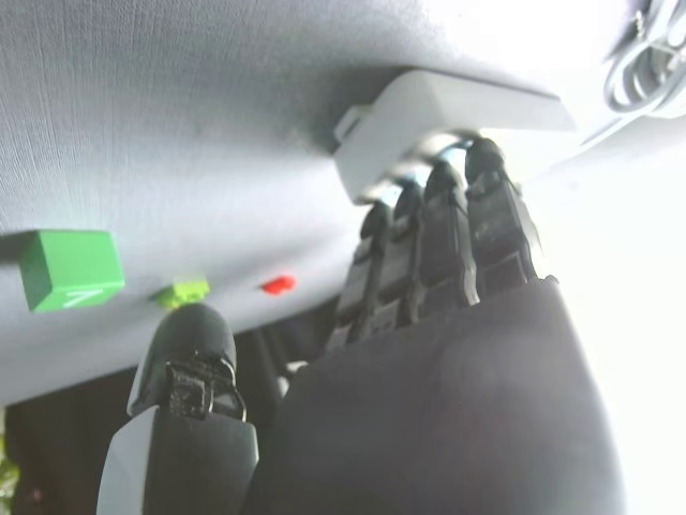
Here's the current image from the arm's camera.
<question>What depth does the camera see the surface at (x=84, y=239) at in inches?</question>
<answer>approx. 6.5 inches</answer>
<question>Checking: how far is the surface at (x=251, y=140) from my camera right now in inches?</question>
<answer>approx. 6.3 inches</answer>
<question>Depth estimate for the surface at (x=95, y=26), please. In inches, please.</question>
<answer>approx. 3.4 inches</answer>
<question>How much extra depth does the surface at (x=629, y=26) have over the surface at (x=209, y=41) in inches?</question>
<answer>approx. 3.5 inches</answer>
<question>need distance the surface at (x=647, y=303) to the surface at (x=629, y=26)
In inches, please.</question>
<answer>approx. 17.7 inches</answer>
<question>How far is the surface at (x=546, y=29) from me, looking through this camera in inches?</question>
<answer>approx. 6.7 inches</answer>
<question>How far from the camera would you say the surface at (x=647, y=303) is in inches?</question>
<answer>approx. 20.1 inches</answer>
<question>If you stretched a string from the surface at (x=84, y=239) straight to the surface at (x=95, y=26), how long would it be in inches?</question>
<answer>approx. 4.4 inches</answer>
